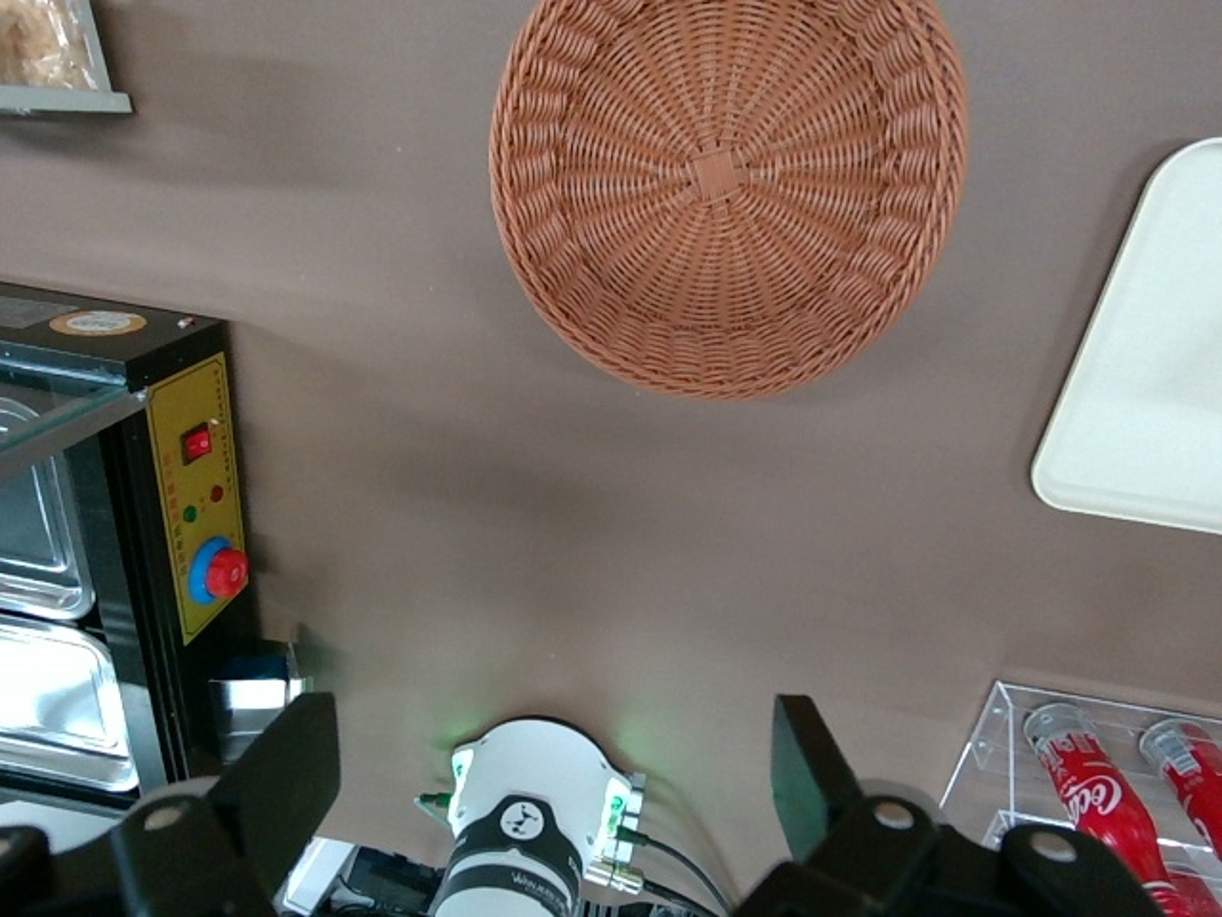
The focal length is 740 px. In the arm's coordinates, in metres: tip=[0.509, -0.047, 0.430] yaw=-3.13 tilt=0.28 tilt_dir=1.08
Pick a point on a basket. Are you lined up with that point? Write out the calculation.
Basket: at (726, 180)
Spot straight below the gripper: (675, 311)
Gap right in the picture ≈ 0.033 m
Gap up in the picture ≈ 0.091 m
Picture right, in the arm's axes = (cos(yaw), sin(yaw)) = (cos(-3.13), sin(-3.13)) = (-1.000, -0.012)
Picture up, in the arm's axes = (-sin(yaw), cos(yaw)) = (0.012, -1.000)
Move = gap right · picture right + gap up · picture up = 0.033 · (-1.000, -0.012) + 0.091 · (0.012, -1.000) = (-0.032, -0.091) m
Goal = tip + move = (0.509, -0.047) + (-0.032, -0.091) = (0.477, -0.138) m
Distance to move = √((-0.032)² + (-0.091)²) = 0.096 m
Lined up (within 0.02 m)? 0.096 ≥ 0.02, so no
